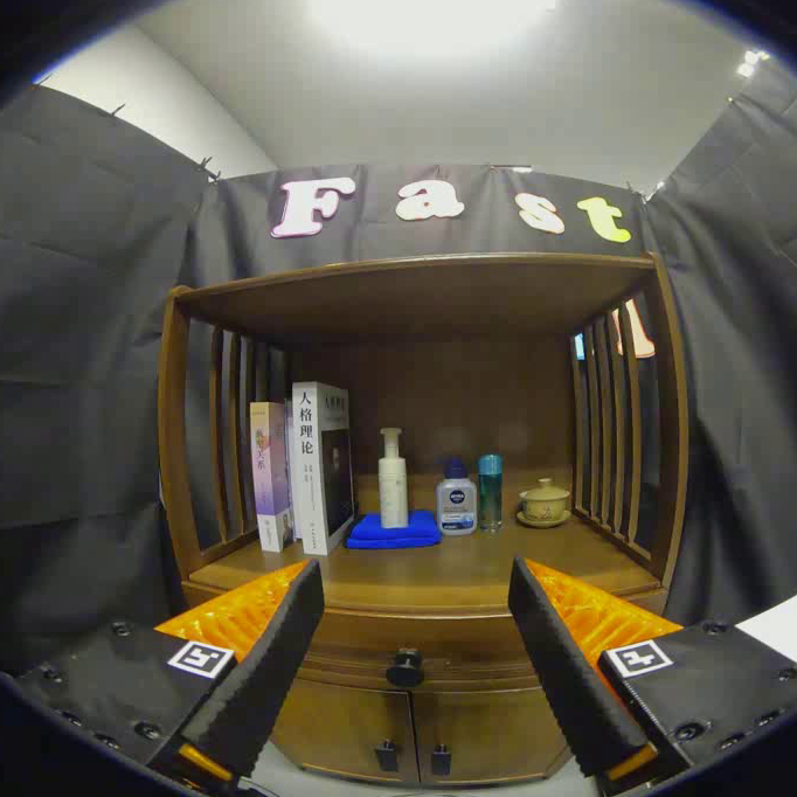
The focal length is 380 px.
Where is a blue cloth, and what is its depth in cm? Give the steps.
Pixel: (422, 534)
Opposite edges: (351, 533), (437, 526)
Size in the image = √((437 - 351)² + (533 - 526)²) = 86 px
Actual size ≈ 12.2 cm
Depth = focal length × actual size / size in the image = 380 × 12.2 / 86 = 53.9 cm
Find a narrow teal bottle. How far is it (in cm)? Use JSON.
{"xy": [490, 464], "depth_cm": 56.2}
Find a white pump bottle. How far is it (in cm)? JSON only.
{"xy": [392, 464], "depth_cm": 57.1}
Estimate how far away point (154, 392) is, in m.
0.826
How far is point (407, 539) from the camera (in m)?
0.503
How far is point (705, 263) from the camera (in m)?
0.980
